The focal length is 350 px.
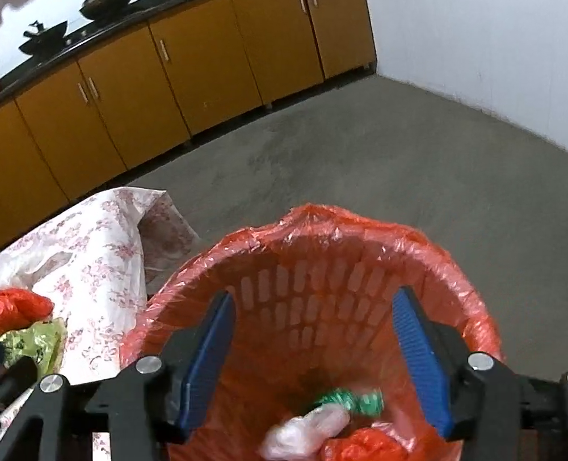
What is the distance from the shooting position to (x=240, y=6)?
1440 mm

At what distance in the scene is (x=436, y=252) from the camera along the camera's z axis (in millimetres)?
262

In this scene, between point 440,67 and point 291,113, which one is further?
point 291,113

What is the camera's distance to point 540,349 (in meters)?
0.583

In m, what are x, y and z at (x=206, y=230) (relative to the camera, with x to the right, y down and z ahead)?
(-0.275, 0.002, 1.227)

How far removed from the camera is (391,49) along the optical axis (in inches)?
66.24

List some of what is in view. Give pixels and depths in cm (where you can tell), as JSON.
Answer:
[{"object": "red bag", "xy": [362, 460], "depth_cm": 32.8}, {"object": "green bag", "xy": [350, 401], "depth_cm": 41.1}, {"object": "clear plastic bag", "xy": [305, 434]}]

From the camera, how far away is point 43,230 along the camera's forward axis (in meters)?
0.490

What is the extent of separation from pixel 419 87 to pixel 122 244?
5.697 feet

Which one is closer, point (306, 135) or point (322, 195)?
point (322, 195)

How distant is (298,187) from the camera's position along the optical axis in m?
1.271

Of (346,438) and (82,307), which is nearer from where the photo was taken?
(82,307)

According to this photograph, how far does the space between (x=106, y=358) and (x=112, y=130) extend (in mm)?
1559

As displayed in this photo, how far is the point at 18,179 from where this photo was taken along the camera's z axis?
142.0 centimetres

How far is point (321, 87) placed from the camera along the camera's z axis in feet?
6.372

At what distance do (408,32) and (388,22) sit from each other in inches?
6.31

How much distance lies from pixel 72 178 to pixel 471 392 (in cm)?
190.5

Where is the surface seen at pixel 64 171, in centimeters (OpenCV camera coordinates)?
(-113.3, -27.9, 152.5)
